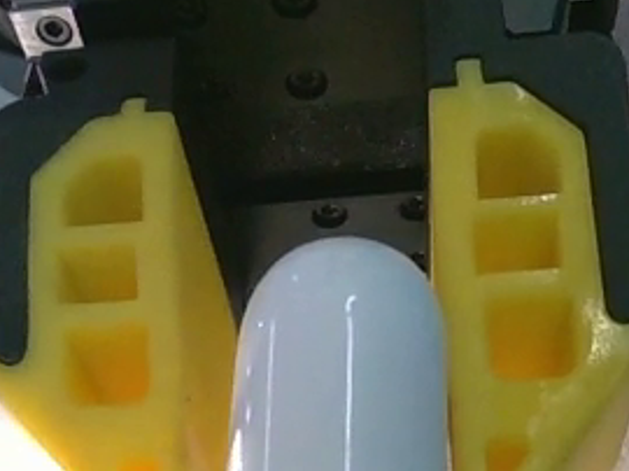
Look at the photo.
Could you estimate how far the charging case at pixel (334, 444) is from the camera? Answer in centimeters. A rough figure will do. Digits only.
8
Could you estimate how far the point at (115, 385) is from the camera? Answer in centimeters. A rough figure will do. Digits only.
12
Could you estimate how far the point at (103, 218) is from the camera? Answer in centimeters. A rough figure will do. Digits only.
13
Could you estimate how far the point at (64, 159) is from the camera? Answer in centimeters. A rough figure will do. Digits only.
12
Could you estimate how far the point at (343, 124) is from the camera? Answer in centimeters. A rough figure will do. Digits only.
15
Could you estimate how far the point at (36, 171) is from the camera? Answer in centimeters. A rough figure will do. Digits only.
12
